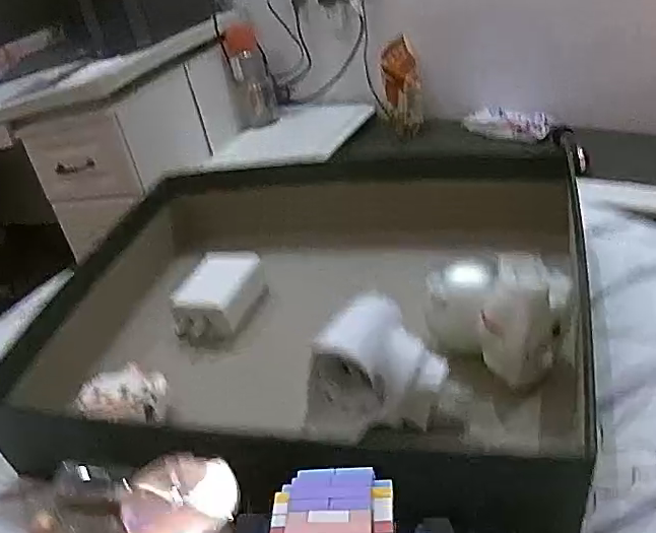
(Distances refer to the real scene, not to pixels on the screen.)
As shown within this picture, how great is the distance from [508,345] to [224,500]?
0.440ft

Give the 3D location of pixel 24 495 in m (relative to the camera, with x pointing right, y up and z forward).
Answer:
(-0.155, -0.110, 0.275)

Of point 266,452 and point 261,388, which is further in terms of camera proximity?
point 261,388

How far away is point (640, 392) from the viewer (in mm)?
255

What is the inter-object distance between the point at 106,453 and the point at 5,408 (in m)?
0.055

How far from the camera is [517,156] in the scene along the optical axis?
0.365m

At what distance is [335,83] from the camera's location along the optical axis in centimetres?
151.5

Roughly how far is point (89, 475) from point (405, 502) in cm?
12.5

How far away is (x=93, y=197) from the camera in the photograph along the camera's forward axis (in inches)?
50.57

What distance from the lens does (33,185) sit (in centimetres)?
220.0

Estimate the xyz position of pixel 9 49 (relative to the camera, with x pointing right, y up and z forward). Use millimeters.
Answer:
(-1028, 756, 1790)

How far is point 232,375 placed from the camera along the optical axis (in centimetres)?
32.3

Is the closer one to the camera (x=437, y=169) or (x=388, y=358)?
(x=388, y=358)

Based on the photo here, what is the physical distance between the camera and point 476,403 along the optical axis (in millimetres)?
272

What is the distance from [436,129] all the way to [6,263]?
1.700 meters

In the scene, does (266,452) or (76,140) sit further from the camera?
(76,140)

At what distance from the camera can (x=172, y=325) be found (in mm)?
373

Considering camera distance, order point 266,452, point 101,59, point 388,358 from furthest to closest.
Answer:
point 101,59, point 388,358, point 266,452

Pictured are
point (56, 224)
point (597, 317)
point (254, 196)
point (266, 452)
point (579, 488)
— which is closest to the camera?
point (579, 488)

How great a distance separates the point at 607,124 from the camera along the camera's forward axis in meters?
1.292

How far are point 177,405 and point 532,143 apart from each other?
1104mm

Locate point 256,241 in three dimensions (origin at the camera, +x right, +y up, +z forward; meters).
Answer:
(-0.050, 0.018, 0.435)

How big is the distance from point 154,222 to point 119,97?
2.777ft
